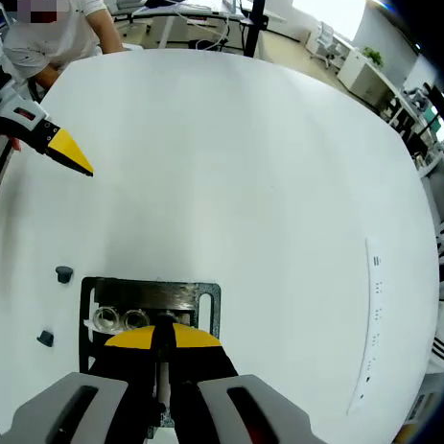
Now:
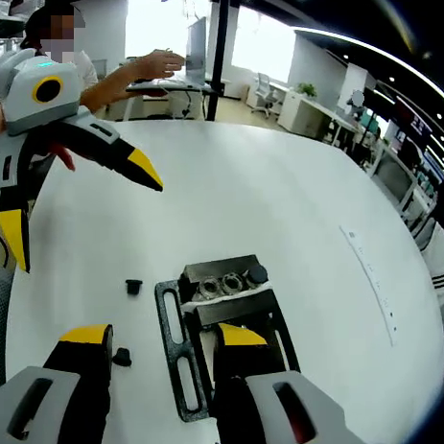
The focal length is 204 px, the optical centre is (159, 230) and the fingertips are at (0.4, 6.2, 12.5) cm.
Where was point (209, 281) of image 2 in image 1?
[109, 311]
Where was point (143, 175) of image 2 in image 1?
[69, 161]
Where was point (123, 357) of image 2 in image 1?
[47, 339]
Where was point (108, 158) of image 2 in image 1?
[36, 143]
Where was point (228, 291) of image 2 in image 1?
[127, 326]
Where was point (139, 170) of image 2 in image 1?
[63, 157]
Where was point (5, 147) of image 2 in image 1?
out of view
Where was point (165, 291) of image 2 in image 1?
[92, 286]
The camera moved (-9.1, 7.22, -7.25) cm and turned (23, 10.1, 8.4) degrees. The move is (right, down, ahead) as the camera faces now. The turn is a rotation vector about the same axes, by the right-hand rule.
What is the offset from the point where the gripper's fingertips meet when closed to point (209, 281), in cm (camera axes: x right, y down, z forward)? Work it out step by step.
Same point in image 1: (109, 311)
Lens distortion: small
Without the rotation = (109, 311) rotated by (-23, -10.1, -8.4) degrees = (70, 457)
Disparity in y = 457 - 281 = 176 px
Pixels from centre = 457 - 230 = 227 px
Depth = (focal length · move down - pixels from centre · move ahead) / disparity = (204 · 7.22 - 227 · (-7.25)) / 176 = (1472.88 - (-1645.75)) / 176 = 3118.63 / 176 = 17.7 cm
Right of the camera ≈ 4.6 cm
Down from the camera ≈ 4.7 cm
From the fingertips = (right, down, depth) - fingertips = (4.6, 4.7, 17.7) - (0.4, 6.2, 12.5) = (4.2, -1.5, 5.2) cm
Between the fingers? no
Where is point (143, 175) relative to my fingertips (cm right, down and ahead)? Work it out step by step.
Same point in image 1: (69, 161)
Lens distortion: too large to triangulate
Depth ≈ 19.8 cm
Right of the camera ≈ -1.6 cm
Down from the camera ≈ -5.5 cm
From the fingertips = (right, down, depth) - fingertips = (-1.6, -5.5, 19.8) - (0.4, 6.2, 12.5) = (-2.0, -11.7, 7.3) cm
Between the fingers? no
